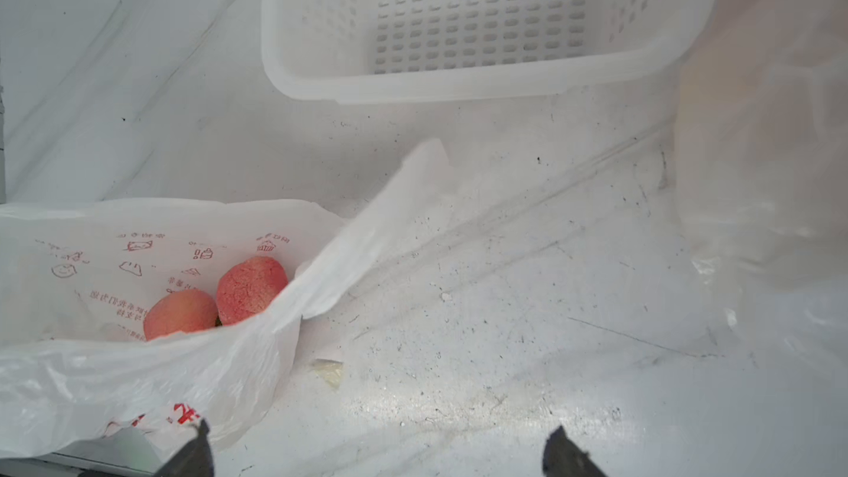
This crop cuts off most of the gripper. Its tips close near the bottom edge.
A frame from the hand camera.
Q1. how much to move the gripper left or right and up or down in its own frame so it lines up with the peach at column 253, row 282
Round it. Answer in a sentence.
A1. Go 4 in left and 4 in down.

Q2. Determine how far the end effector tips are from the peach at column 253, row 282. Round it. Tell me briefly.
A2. 10 in away.

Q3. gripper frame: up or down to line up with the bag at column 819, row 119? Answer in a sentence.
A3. Move the gripper up.

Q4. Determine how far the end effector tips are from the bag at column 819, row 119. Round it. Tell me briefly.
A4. 8 in away.

